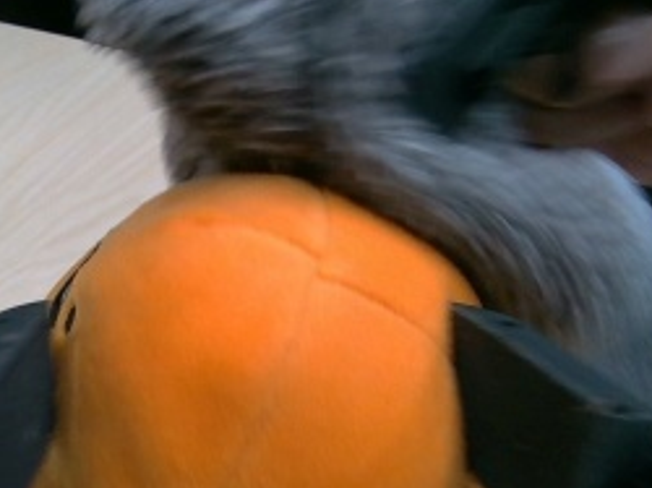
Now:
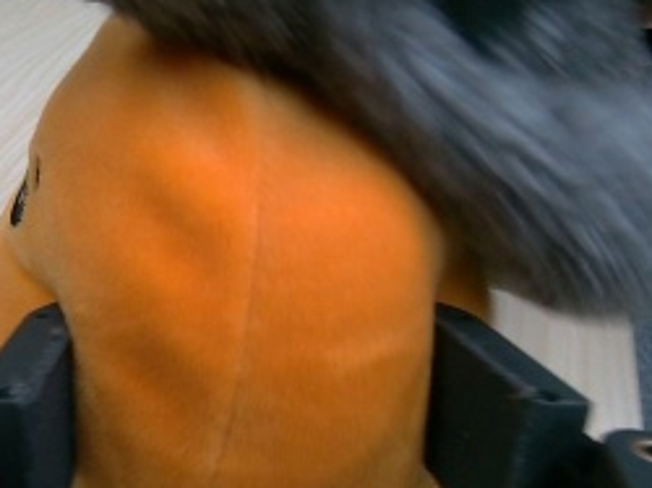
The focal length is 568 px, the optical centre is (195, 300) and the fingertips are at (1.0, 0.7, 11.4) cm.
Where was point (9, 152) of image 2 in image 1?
[20, 179]
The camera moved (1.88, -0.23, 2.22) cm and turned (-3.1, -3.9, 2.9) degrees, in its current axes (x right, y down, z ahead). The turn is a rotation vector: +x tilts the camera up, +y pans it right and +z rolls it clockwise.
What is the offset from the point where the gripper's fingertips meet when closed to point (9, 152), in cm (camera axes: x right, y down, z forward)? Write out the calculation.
In image 1: (20, 179)
Lens distortion: small
Corrected for the turn = (20, 179) rotated by (3.1, 3.9, -2.9) degrees = (53, 157)
Parallax in x = 53 − 9 = 44 px
Pixels from centre = 53 − 195 = -142 px
Depth = (focal length × move right − pixels from centre × move ahead) / parallax = (568 × 1.88 − (-142) × 2.22) / 44 = (1067.84 − (-315.24)) / 44 = 1383.08 / 44 = 31.4 cm
Right of the camera = (x − centre x) × depth / focal length = (9 − 195) × 31.4 / 568 = -10.3 cm
Down from the camera = (y − centre y) × depth / focal length = (152 − 300) × 31.4 / 568 = -8.2 cm
From the fingertips = (right, down, depth) − fingertips = (-10.3, -8.2, 31.4) − (1.0, 0.7, 11.4) = (-11.3, -8.9, 20.0) cm
Between the fingers? no
